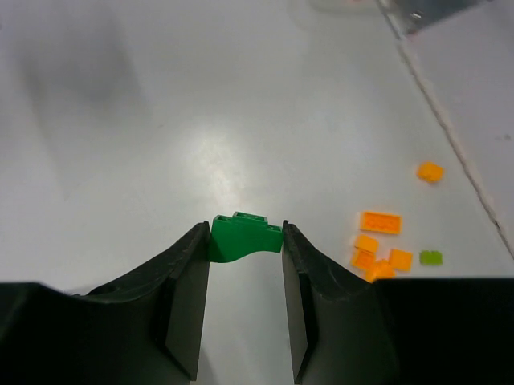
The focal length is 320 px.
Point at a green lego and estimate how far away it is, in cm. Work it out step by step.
Pixel: (243, 234)
Edges: (210, 241), (280, 228)
Size in the image = √((280 − 210)² + (241 − 228)²) = 71 px
Physical size ≈ 3.1 cm
Depth = focal length × physical size / size in the image = 320 × 3.1 / 71 = 14.0 cm
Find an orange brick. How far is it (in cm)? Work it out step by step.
Pixel: (400, 260)
Edges: (389, 258), (411, 262)
Size in the image = √((411 − 389)² + (262 − 258)²) = 22 px
Physical size ≈ 1.9 cm
Depth = focal length × physical size / size in the image = 320 × 1.9 / 22 = 27.6 cm
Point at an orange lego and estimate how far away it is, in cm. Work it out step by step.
Pixel: (381, 222)
Edges: (360, 219), (401, 225)
Size in the image = √((401 − 360)² + (225 − 219)²) = 41 px
Physical size ≈ 3.4 cm
Depth = focal length × physical size / size in the image = 320 × 3.4 / 41 = 26.5 cm
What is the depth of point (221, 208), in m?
0.28
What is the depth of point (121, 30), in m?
0.30
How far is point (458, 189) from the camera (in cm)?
27.4
